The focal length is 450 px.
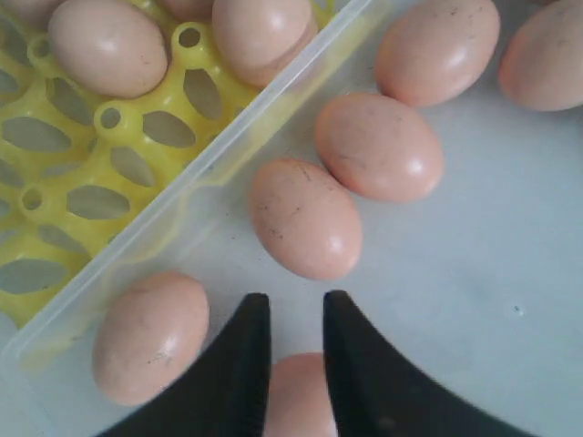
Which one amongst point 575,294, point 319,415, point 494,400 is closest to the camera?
point 494,400

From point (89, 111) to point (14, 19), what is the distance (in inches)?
1.98

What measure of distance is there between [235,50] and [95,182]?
0.09m

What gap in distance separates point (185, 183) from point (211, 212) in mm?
56

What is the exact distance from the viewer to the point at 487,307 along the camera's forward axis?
20.7 cm

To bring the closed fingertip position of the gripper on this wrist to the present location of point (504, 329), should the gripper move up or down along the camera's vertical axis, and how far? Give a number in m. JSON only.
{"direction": "down", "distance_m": 0.024}

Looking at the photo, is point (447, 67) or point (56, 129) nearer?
point (447, 67)

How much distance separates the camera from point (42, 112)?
212mm

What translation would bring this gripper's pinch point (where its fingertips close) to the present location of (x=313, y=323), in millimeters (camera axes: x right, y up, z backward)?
(10, -25, -96)

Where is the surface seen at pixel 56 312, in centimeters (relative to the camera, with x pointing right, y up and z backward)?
(-9.1, -4.4, -17.7)

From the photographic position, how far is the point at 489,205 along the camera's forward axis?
21.4 cm

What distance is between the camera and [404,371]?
8.3cm

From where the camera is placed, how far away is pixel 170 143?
221 mm

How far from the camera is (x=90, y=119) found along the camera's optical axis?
225 millimetres

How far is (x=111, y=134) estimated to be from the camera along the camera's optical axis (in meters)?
0.20

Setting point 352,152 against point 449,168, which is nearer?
point 352,152

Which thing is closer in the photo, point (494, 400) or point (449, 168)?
point (494, 400)

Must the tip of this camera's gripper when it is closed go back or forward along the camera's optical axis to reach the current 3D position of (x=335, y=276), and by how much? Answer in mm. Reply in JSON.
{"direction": "forward", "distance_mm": 62}

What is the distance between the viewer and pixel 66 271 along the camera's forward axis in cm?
21.9

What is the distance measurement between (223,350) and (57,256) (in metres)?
0.16

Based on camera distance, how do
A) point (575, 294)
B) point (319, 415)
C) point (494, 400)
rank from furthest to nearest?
point (575, 294), point (319, 415), point (494, 400)

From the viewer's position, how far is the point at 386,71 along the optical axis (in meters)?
0.19

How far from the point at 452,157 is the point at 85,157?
182 mm

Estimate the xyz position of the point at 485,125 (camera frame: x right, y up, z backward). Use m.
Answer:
(0.095, 0.037, -0.220)

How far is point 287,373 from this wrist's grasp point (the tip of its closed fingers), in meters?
0.07

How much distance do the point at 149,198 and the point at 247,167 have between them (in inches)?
1.96

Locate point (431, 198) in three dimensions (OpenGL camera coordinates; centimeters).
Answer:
(6.8, 0.1, -21.8)
